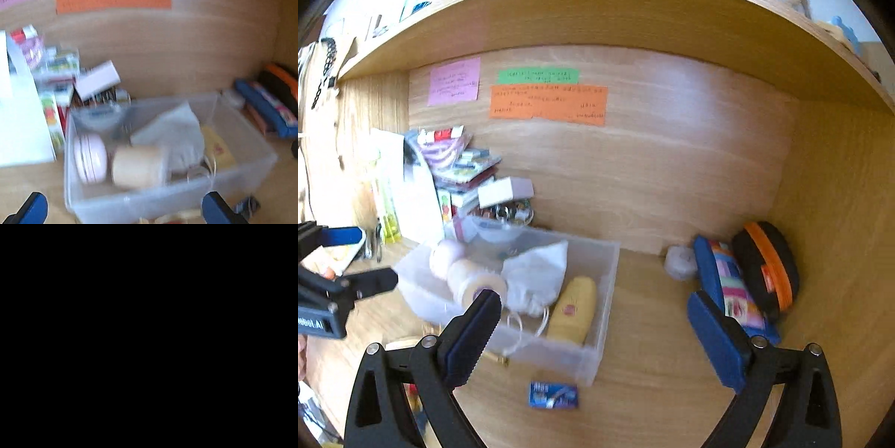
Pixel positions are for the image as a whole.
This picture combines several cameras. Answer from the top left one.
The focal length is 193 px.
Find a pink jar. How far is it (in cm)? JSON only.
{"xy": [91, 158], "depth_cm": 23.1}
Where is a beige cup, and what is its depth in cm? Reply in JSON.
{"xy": [138, 167], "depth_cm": 21.4}
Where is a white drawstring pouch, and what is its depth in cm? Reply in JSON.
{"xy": [172, 134], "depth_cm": 26.9}
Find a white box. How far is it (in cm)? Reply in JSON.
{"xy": [96, 79], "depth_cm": 29.3}
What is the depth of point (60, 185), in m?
0.26
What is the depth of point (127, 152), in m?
0.23
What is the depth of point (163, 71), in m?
0.38
